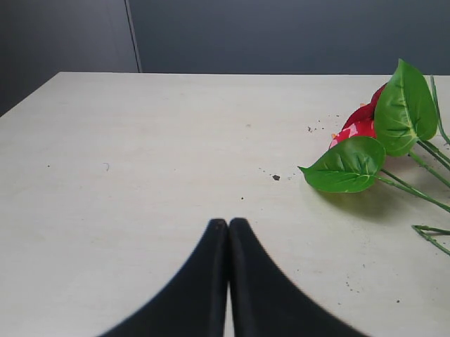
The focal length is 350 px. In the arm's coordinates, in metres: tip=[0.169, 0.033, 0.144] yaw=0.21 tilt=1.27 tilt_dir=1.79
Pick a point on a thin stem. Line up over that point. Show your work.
Thin stem: at (429, 168)
Where the gripper would land: below the picture
Offset right in the picture ≈ 0.218 m
Offset up in the picture ≈ 0.214 m
Picture right, in the arm's axes = (cos(yaw), sin(yaw)) = (cos(0.21), sin(0.21)) = (0.978, 0.208)
Picture up, in the arm's axes = (-sin(yaw), cos(yaw)) = (-0.208, 0.978)
Move = offset right × picture right + offset up × picture up = 0.218 × (0.978, 0.208) + 0.214 × (-0.208, 0.978) = (0.169, 0.255) m
Goal = tip + move = (0.169, 0.033) + (0.169, 0.255) = (0.338, 0.288) m
Distance to move = √(0.169² + 0.255²) = 0.306 m
Lined up already (within 0.02 m)? 0.306 ≥ 0.02, so no
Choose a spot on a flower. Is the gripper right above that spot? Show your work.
Flower: at (358, 124)
Where the gripper would land: below the picture
Offset right in the picture ≈ 0.146 m
Offset up in the picture ≈ 0.249 m
Picture right, in the arm's axes = (cos(yaw), sin(yaw)) = (cos(0.21), sin(0.21)) = (0.978, 0.208)
Picture up, in the arm's axes = (-sin(yaw), cos(yaw)) = (-0.208, 0.978)
Move = offset right × picture right + offset up × picture up = 0.146 × (0.978, 0.208) + 0.249 × (-0.208, 0.978) = (0.091, 0.274) m
Goal = tip + move = (0.169, 0.033) + (0.091, 0.274) = (0.260, 0.307) m
Distance to move = √(0.091² + 0.274²) = 0.289 m
Lined up (within 0.02 m)? 0.289 ≥ 0.02, so no
